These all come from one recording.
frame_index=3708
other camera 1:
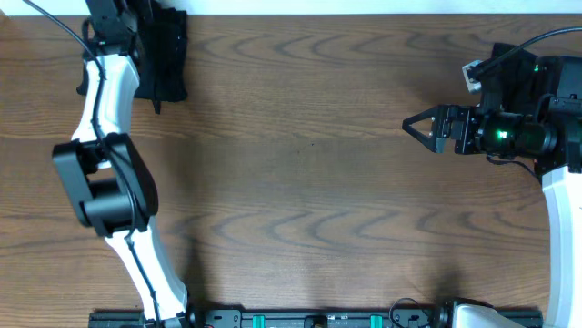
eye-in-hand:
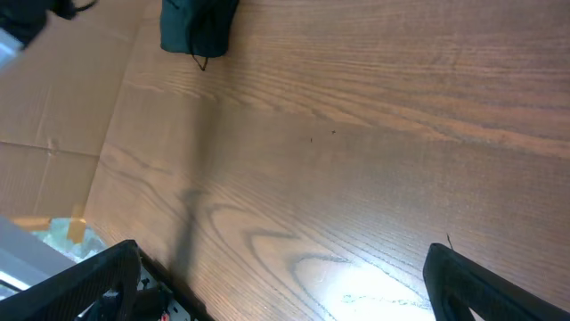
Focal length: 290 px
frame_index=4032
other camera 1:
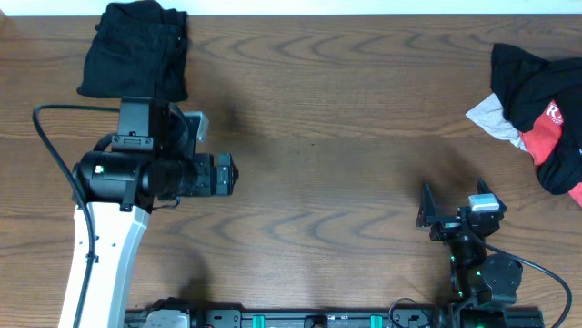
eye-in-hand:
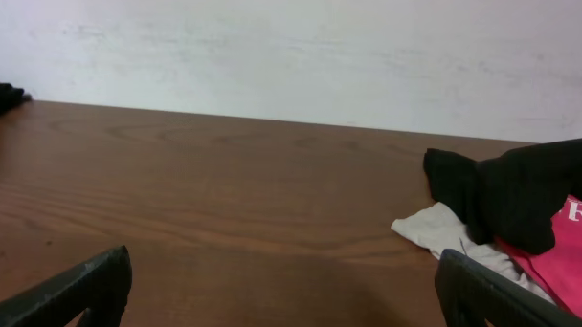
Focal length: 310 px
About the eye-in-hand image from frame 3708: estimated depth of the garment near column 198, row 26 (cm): 60
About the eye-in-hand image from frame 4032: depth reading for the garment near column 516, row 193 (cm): 31
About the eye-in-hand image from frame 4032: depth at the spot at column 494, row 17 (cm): 49
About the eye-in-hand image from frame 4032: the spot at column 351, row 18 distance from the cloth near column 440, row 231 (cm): 36
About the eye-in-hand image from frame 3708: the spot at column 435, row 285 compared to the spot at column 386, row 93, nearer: spot at column 435, row 285
